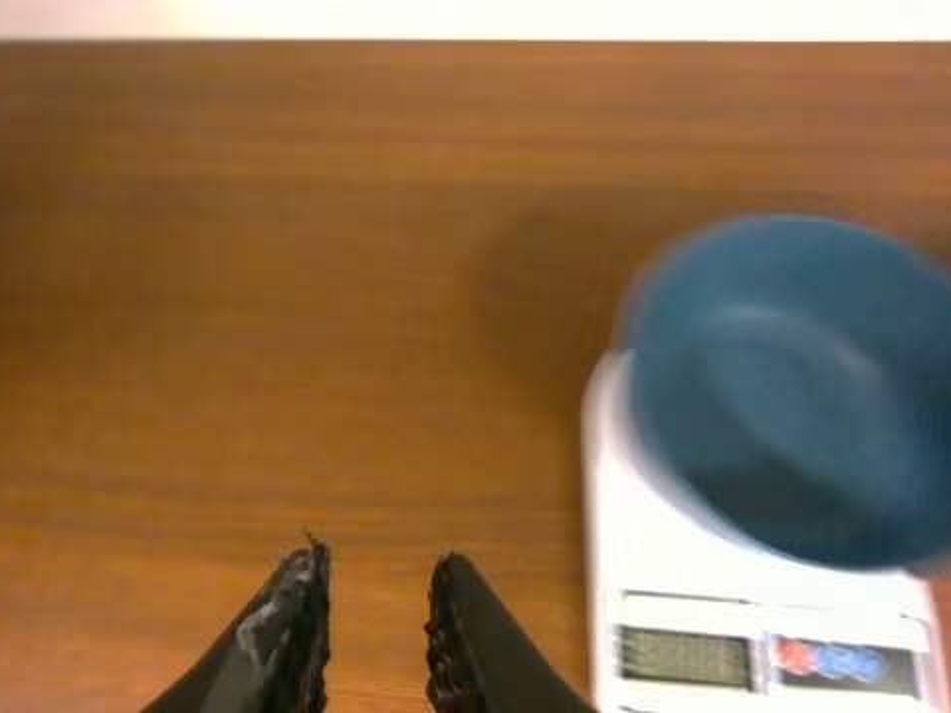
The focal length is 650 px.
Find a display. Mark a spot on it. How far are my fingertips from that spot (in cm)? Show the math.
Where the fingertips would meet: pixel (385, 585), depth ≈ 9.5 cm
Display: pixel (674, 656), depth ≈ 31.0 cm
Ahead = object depth − fingertip depth = 31.0 − 9.5 = 21.5 cm
Right of the fingertips ≈ 13.8 cm
Down from the fingertips ≈ 11.1 cm
Total distance = √(ahead² + right² + down²) = √(21.5² + 13.8² + 11.1²) = 27.9 cm
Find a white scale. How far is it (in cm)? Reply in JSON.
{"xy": [736, 630], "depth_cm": 31.1}
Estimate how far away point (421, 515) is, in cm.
36.6
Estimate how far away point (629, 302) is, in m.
0.414
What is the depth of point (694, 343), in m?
0.350
